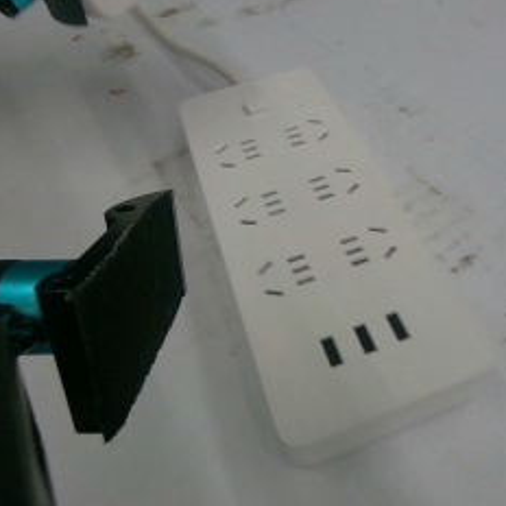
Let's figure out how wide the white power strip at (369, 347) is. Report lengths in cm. 8.3 cm.
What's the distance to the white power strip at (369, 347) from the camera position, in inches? 7.1 in.
